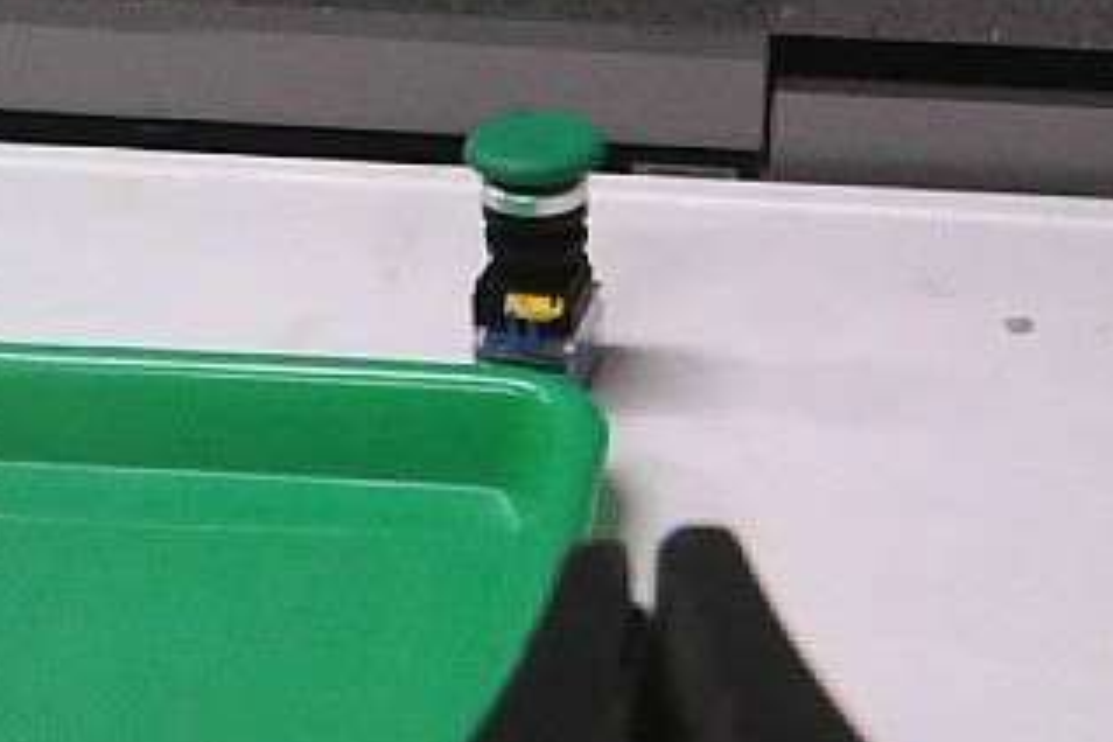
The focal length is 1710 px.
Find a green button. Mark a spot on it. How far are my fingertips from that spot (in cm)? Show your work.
Where the fingertips would meet: at (670, 666), depth ≈ 11.7 cm
Green button: at (533, 148), depth ≈ 45.6 cm
Ahead = object depth - fingertip depth = 45.6 - 11.7 = 33.9 cm
Right of the fingertips ≈ -3.5 cm
Down from the fingertips ≈ -4.6 cm
Total distance = √(ahead² + right² + down²) = √(33.9² + (-3.5)² + (-4.6)²) = 34.4 cm
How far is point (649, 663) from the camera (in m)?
0.095
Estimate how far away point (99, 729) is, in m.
0.364
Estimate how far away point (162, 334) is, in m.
0.514
